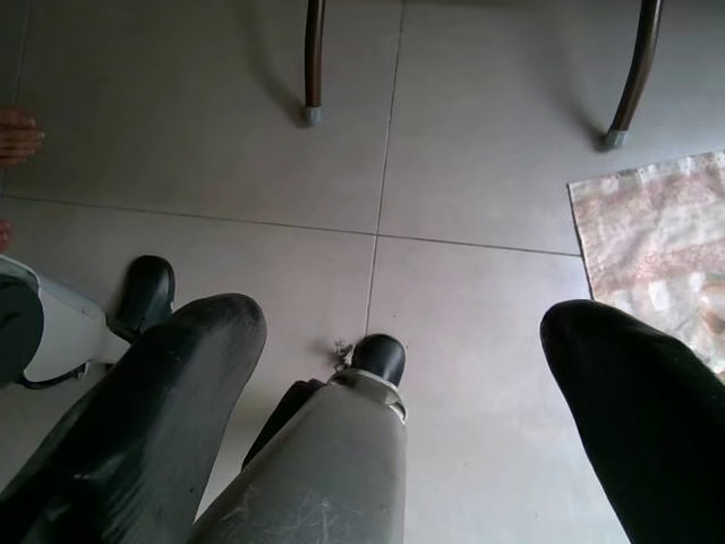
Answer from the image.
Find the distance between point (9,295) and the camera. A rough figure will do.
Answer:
30 cm.
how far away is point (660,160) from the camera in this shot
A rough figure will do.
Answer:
63 cm.
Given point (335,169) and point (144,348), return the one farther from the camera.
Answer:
Point (335,169).
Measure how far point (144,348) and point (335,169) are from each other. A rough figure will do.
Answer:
60 cm.
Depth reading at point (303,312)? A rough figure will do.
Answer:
64 cm.
